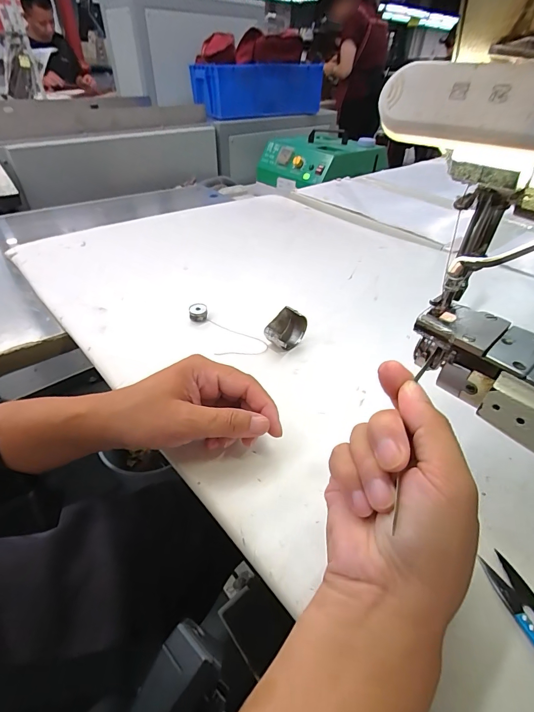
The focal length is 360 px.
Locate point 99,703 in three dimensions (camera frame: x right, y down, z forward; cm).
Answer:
(-13.6, 28.3, 29.3)

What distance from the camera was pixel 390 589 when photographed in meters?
0.167

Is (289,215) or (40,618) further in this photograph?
(289,215)

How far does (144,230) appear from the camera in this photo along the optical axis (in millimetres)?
662

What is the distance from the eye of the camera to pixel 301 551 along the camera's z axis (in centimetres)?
24.8

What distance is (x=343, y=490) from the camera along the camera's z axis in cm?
19.9

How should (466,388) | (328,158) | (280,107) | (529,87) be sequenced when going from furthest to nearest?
1. (280,107)
2. (328,158)
3. (466,388)
4. (529,87)

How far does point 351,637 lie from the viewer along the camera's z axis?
161 millimetres

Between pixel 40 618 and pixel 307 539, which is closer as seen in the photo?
pixel 307 539

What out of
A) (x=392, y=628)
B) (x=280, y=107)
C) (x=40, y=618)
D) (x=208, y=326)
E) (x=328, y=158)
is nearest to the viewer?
(x=392, y=628)

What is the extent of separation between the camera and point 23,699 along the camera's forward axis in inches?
10.21

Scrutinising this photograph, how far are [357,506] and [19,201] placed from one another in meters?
1.082

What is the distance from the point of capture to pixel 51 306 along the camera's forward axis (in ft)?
1.547

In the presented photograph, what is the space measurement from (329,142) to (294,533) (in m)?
1.432

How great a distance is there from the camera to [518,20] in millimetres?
129

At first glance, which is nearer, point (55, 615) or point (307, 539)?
point (307, 539)

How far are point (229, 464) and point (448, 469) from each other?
0.174 m

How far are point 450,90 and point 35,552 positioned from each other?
1.597ft

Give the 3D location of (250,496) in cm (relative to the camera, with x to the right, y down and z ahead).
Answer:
(-1.3, 10.8, 27.7)

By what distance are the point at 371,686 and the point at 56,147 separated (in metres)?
1.305

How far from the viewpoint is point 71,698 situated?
276 mm

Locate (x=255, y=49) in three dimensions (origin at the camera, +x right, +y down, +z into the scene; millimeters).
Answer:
(-46, -1181, 1383)

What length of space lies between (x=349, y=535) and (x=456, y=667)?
0.348 feet
